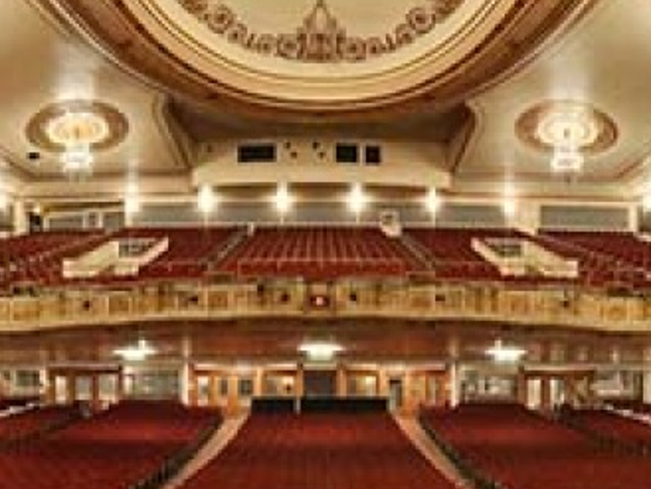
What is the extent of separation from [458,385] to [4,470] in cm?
1374

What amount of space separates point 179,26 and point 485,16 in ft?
17.8

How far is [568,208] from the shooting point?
94.6 ft

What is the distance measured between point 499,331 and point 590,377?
25.3ft

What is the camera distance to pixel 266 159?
28.1m

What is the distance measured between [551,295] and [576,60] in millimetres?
4791

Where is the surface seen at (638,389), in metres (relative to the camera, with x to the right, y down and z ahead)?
(6.75, 3.11, 28.26)

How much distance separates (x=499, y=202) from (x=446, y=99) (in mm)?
4455

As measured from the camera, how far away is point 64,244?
26345mm

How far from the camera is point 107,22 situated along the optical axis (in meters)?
21.6

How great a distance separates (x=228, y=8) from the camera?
927 inches

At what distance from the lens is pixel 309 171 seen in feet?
92.2

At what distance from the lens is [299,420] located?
2344cm

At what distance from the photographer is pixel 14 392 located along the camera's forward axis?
28593 mm

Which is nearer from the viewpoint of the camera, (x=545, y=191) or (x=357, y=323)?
(x=357, y=323)

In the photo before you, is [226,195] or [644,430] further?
[226,195]

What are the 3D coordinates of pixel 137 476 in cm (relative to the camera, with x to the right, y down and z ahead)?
(-213, 261, 1481)

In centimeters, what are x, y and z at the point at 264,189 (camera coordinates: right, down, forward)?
(-133, -120, 2823)

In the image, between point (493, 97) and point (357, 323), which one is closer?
point (357, 323)

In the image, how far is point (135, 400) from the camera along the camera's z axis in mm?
26389

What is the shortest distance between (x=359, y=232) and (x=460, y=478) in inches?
452
